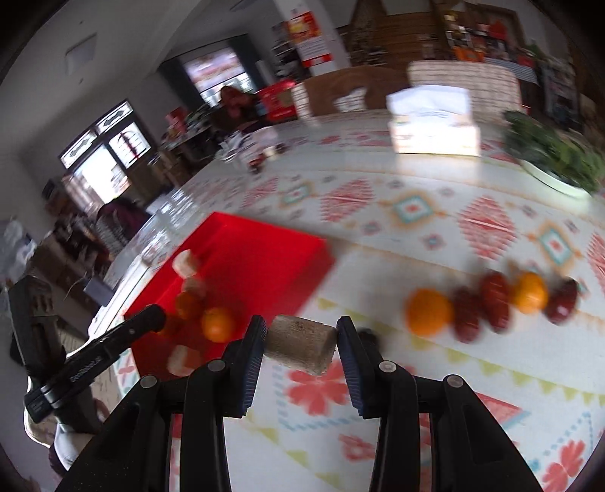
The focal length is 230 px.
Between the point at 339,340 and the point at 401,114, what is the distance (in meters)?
0.35

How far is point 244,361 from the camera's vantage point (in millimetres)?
81

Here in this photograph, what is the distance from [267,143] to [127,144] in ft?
16.44

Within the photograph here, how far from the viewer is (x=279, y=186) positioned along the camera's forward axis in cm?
40.2

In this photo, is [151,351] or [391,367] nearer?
[391,367]

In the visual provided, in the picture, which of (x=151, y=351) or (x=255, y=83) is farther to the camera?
(x=255, y=83)

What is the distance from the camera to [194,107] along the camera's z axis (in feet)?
13.79

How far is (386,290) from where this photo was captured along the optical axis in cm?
19.1

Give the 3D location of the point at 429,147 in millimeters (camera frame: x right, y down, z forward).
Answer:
(199, -175, 283)

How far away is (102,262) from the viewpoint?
98.07 inches

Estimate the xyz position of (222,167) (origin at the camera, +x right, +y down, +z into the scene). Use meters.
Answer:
(-0.237, -0.291, 0.656)

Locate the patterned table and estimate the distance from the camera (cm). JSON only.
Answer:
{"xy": [416, 204], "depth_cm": 24.2}

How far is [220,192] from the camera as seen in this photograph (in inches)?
20.01

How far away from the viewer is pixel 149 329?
17.6cm

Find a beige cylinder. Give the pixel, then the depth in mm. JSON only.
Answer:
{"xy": [301, 350], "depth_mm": 105}

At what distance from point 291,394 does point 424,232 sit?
0.20 metres

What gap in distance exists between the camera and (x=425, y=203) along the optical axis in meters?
0.24

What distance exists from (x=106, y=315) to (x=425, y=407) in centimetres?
53.4

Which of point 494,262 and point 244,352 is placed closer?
point 244,352
